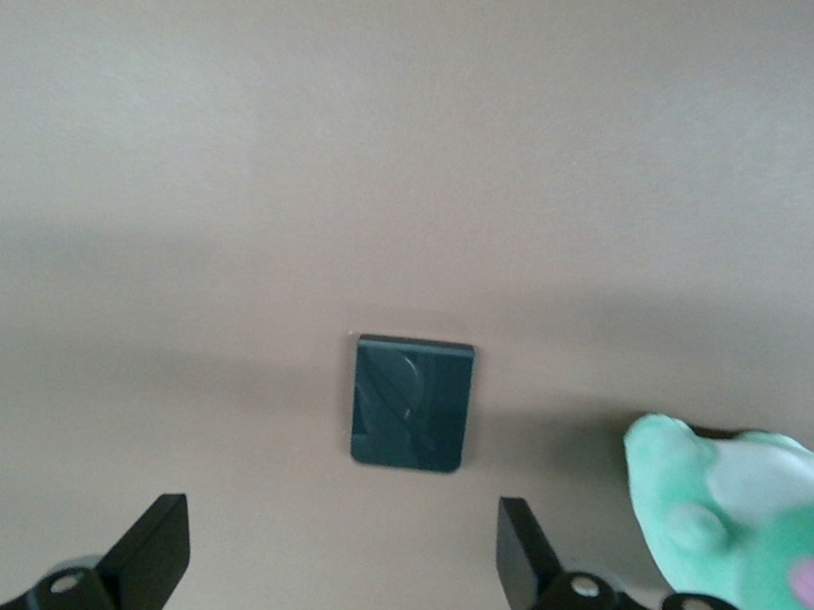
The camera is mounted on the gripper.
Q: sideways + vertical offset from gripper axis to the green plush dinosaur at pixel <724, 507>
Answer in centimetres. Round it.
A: Move the gripper 17 cm right and 4 cm down.
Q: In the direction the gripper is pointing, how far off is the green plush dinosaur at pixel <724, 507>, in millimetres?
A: Roughly 72 mm ahead of the tips.
